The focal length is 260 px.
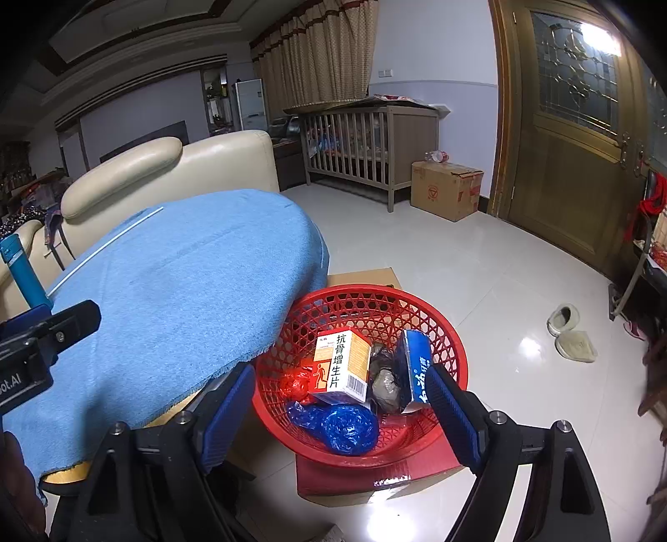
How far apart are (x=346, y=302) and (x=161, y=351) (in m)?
0.257

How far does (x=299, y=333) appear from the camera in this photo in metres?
0.355

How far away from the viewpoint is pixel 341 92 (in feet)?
7.646

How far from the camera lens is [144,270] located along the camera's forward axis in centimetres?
36.9

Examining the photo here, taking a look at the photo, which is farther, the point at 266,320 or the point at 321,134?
the point at 321,134

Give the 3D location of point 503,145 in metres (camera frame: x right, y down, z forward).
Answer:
(1.300, -1.156, 1.453)

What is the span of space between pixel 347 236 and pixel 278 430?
1558 millimetres

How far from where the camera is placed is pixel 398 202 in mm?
2104

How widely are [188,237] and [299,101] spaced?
3617 millimetres

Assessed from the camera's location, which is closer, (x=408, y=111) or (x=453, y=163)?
(x=408, y=111)

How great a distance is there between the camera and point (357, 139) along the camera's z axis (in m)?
1.827

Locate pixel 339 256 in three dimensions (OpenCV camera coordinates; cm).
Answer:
(1.0, -21.2, 149.5)

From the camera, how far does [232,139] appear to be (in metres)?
0.799

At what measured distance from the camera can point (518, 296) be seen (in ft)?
3.617

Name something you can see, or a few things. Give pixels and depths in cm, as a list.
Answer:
- cardboard box (342, 367): 27.6 cm
- latticed red plastic basket (452, 338): 28.0 cm

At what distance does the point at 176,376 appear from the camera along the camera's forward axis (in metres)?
0.203

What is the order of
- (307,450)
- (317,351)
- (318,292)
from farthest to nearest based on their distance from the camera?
(318,292), (317,351), (307,450)

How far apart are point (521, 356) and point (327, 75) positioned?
338.8 centimetres
